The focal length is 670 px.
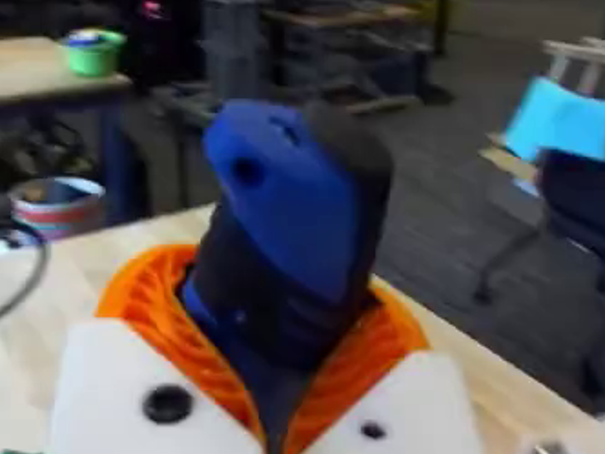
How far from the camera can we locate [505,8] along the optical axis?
23.465ft

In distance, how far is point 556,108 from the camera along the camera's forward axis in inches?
79.08

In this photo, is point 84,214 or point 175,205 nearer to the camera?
point 84,214

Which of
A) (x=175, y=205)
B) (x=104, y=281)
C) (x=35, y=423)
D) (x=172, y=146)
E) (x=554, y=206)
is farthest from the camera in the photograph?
(x=172, y=146)

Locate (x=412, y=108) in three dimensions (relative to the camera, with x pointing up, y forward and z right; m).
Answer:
(0.907, 5.151, 0.834)

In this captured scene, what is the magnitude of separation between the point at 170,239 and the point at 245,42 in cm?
328.1

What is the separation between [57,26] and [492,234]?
11.907 feet

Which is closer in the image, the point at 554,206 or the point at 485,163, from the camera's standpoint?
the point at 554,206

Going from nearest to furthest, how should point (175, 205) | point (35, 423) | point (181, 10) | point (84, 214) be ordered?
1. point (35, 423)
2. point (84, 214)
3. point (175, 205)
4. point (181, 10)

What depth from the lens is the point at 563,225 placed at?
2.30m

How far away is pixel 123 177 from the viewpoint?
2472 mm

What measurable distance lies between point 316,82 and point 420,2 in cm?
193.9

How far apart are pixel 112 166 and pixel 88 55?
411mm

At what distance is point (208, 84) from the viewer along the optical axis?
4.32 meters

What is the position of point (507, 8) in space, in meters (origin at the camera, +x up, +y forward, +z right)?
(2.309, 7.153, 2.147)

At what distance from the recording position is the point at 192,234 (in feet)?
3.48

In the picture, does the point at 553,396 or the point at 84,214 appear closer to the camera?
the point at 553,396

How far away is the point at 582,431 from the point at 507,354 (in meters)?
1.79

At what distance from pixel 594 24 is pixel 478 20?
3.618 feet

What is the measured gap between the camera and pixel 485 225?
328.7cm

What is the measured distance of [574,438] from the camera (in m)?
0.61

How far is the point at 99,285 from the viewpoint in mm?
905

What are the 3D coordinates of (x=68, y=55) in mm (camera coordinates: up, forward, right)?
(638, 2437, -873)
